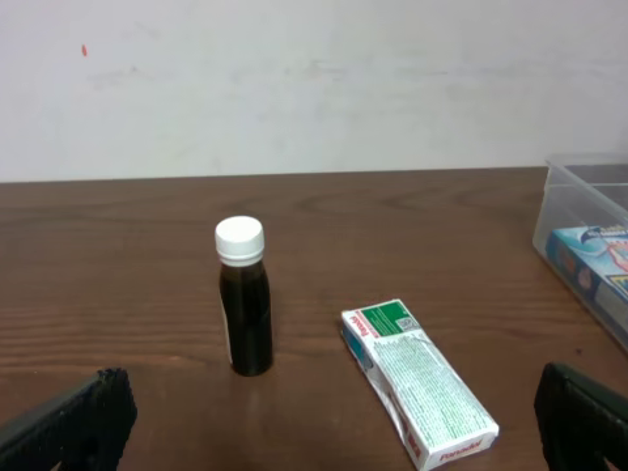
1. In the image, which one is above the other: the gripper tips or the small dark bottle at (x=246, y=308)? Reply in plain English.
The small dark bottle at (x=246, y=308) appears above the gripper tips in the image.
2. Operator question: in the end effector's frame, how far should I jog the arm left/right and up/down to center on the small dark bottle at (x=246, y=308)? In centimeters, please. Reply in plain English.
Move 5.0 centimeters to the left and 8.9 centimeters down.
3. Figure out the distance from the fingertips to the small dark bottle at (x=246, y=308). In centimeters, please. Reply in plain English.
Estimated at 18.4 centimeters.
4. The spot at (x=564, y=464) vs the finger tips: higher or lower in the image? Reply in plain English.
The spot at (x=564, y=464) is lower in the image.
